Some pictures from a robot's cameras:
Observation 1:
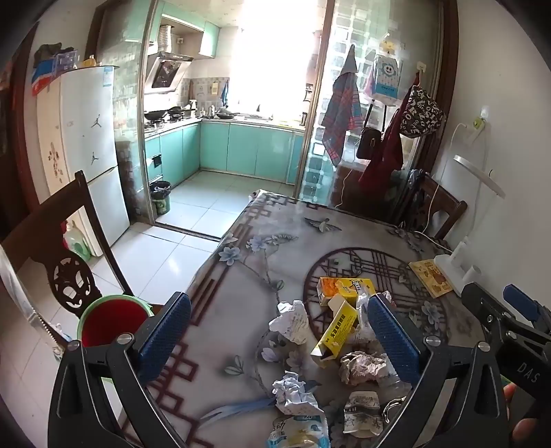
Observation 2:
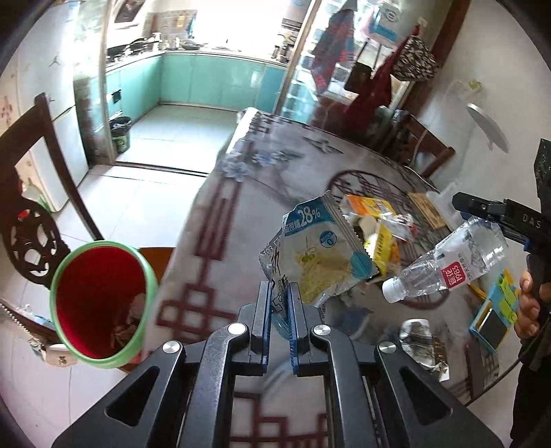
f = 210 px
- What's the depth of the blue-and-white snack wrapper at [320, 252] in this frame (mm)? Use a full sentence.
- The z-distance from the camera to the blue-and-white snack wrapper at [320, 252] is 148 mm.
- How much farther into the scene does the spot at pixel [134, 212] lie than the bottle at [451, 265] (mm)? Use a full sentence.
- The additional distance from the camera to the spot at pixel [134, 212], beyond the bottle at [451, 265], is 967 mm.
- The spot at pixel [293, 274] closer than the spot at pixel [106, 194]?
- Yes
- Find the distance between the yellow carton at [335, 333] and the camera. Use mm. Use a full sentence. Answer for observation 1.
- Looking through the camera, the yellow carton at [335, 333] is about 324 mm away.
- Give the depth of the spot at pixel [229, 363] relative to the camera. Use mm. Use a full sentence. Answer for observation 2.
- The camera is separated from the spot at pixel [229, 363] by 63 mm.
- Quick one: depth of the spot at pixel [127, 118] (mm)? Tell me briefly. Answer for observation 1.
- The depth of the spot at pixel [127, 118] is 1195 mm.
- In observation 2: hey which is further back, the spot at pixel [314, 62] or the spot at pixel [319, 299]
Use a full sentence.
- Looking at the spot at pixel [314, 62] and the spot at pixel [319, 299], the one further back is the spot at pixel [314, 62].
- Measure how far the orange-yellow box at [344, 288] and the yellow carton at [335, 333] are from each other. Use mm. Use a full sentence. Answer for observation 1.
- Between the orange-yellow box at [344, 288] and the yellow carton at [335, 333], the distance is 137 mm.
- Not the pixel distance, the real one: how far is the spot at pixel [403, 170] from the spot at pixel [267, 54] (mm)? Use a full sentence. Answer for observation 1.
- The Euclidean distance from the spot at pixel [403, 170] to the spot at pixel [267, 54] measures 2593 mm.
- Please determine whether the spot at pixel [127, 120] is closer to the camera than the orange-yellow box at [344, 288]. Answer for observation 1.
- No
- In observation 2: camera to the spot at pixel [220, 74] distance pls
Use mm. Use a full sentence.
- The distance from the camera to the spot at pixel [220, 74] is 1905 mm.
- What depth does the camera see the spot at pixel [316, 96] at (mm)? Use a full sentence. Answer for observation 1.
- The spot at pixel [316, 96] has a depth from the camera of 974 mm.
